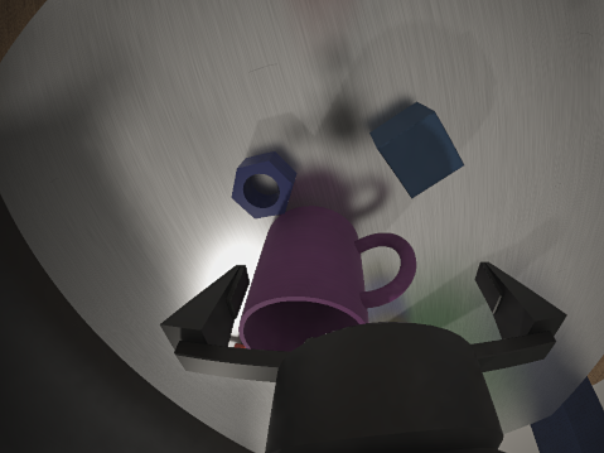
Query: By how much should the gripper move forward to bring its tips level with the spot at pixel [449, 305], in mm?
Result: Approx. 109 mm.
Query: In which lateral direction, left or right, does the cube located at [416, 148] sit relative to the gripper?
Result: Right!
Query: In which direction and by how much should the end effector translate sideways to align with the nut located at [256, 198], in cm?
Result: From here, 7.0 cm left.
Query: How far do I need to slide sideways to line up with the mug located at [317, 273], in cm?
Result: It's 2.3 cm left.
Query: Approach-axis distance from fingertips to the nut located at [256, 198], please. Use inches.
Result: 3.5 in from the fingertips.
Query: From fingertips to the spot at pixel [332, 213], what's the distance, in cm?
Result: roughly 9.9 cm
